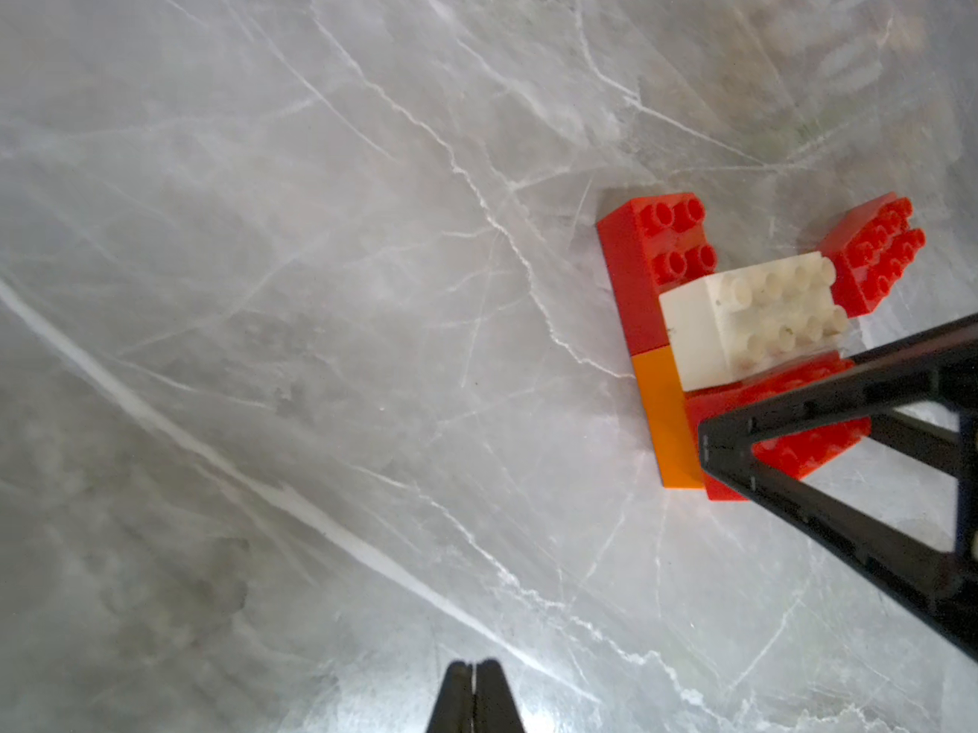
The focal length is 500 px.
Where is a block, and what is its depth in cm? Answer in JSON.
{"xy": [750, 319], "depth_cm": 16.0}
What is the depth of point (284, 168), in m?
0.139
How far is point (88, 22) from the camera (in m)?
0.122
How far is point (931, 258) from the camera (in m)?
0.300
